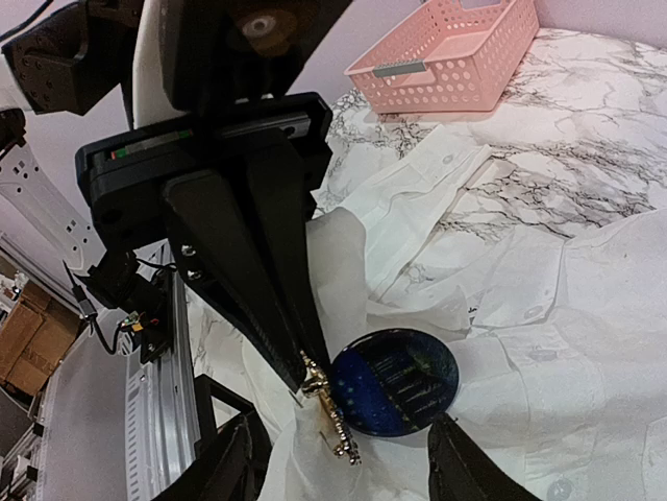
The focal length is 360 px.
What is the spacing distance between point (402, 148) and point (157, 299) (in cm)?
41.6

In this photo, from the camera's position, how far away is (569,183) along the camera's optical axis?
25.4cm

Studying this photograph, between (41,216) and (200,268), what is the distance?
0.369m

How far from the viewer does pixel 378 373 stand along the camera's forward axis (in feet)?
0.353

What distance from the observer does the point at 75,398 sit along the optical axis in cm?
51.8

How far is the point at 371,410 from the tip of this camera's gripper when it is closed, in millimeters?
20

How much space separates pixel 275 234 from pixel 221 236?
1.7 cm

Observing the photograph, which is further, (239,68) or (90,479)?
(90,479)

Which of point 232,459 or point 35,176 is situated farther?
point 35,176

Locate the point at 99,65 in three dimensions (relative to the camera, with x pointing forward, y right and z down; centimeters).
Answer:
(14.8, -13.0, -10.1)

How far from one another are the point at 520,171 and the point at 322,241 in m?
0.239

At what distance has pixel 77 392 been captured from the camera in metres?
0.526

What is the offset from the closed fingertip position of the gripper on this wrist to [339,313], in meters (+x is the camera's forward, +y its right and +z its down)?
(0.042, 0.000, -0.028)

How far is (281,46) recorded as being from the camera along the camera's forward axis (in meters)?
0.072

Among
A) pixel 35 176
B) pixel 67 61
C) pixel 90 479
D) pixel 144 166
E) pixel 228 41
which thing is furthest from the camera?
pixel 90 479

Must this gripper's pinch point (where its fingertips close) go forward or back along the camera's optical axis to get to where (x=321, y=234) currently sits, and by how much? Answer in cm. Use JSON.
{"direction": "forward", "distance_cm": 5.5}

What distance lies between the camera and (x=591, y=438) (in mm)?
138

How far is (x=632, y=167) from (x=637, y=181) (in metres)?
0.017

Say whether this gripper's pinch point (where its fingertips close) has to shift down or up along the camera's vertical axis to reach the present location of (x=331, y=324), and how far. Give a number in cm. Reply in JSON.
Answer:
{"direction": "up", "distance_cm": 2.5}

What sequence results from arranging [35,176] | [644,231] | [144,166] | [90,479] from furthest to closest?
[90,479]
[35,176]
[644,231]
[144,166]

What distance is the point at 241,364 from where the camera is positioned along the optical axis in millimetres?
327

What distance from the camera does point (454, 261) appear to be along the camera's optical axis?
0.273m

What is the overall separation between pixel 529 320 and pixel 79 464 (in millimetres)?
631

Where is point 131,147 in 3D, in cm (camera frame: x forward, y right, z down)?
(10.2, -6.8, -3.4)

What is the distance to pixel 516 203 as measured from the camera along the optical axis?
275mm

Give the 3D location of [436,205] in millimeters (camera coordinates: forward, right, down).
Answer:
(318, 93, -40)
